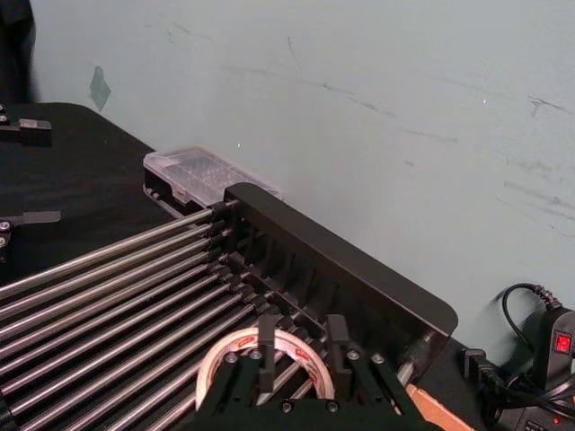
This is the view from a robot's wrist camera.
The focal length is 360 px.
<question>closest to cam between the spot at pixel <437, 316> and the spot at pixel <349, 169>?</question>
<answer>spot at pixel <437, 316></answer>
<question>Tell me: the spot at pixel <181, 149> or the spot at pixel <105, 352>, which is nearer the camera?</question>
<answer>spot at pixel <105, 352></answer>
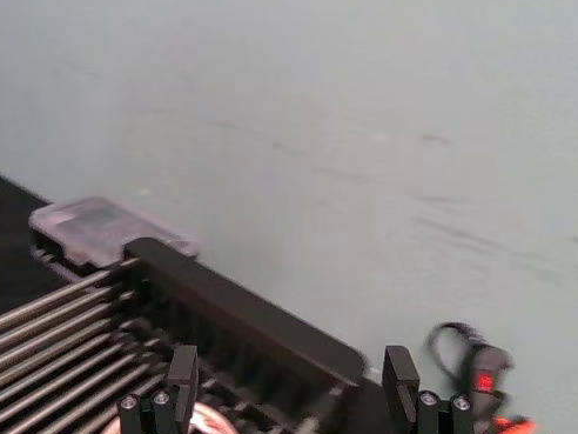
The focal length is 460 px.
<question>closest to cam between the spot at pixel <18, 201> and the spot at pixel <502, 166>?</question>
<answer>spot at pixel <502, 166></answer>
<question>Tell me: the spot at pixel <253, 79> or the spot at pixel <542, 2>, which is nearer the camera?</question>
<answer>spot at pixel <542, 2></answer>
